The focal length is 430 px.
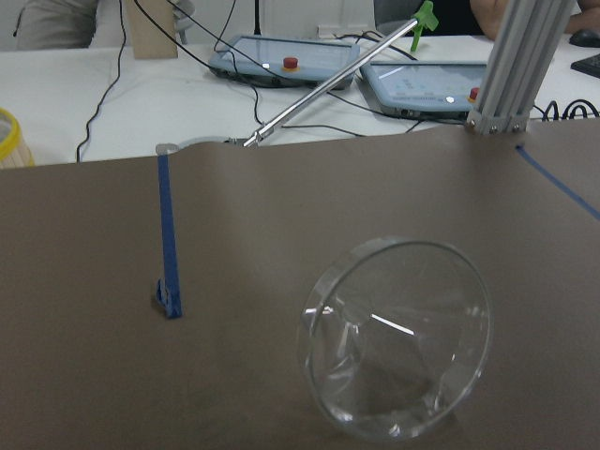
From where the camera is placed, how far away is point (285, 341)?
0.947 feet

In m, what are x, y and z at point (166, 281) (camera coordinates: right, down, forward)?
(-0.100, 0.041, 0.325)

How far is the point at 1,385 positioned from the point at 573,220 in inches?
18.33

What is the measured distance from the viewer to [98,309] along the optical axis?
302 millimetres

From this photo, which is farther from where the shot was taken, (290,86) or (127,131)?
(290,86)

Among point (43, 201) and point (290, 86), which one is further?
point (290, 86)

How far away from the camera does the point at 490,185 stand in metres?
0.44

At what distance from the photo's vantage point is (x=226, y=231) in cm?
37.1

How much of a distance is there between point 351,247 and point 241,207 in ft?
0.35

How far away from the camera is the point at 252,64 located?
2.772 ft

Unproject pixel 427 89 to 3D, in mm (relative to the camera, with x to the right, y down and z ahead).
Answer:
(233, -251, 794)

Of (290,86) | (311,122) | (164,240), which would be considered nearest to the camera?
(164,240)

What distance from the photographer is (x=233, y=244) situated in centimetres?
35.8

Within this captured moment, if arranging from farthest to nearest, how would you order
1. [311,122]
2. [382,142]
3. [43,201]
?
[311,122] > [382,142] > [43,201]

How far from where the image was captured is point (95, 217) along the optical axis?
0.38 meters

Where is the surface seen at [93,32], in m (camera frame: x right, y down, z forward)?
(-0.569, -0.536, 1.194)

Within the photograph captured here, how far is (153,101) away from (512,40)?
0.58m

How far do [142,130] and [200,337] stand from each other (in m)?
0.50

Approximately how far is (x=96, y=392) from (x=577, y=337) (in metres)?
0.32

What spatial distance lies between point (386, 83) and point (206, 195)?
1.734 ft

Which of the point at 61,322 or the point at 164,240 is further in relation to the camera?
the point at 164,240

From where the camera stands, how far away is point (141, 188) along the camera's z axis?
410 mm

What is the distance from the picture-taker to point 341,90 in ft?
2.77
